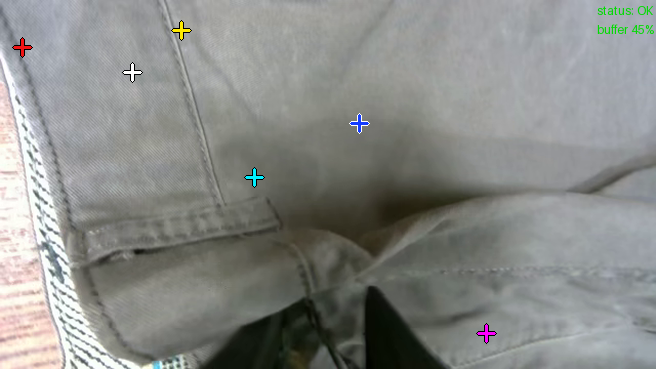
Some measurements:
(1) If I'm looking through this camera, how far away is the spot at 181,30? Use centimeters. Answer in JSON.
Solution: {"value_cm": 9.9}
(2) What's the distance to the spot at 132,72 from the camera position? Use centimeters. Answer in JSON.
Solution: {"value_cm": 9.4}
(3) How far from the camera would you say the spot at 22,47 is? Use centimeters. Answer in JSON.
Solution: {"value_cm": 8.3}
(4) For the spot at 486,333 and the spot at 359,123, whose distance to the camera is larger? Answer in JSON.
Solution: {"value": "spot at 486,333"}
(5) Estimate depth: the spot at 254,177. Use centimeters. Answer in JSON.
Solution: {"value_cm": 10.9}
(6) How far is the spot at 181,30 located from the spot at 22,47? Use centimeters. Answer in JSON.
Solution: {"value_cm": 3.8}
